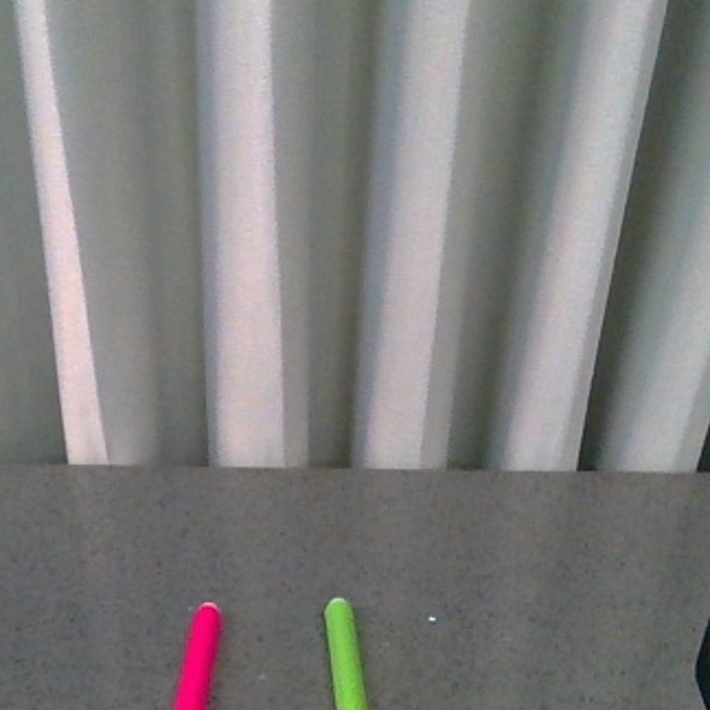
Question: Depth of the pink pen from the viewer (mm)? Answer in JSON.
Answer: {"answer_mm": 441}

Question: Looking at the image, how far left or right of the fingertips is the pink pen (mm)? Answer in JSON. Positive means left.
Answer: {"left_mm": 40}

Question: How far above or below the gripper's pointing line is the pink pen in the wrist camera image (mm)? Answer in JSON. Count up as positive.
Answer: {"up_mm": -262}

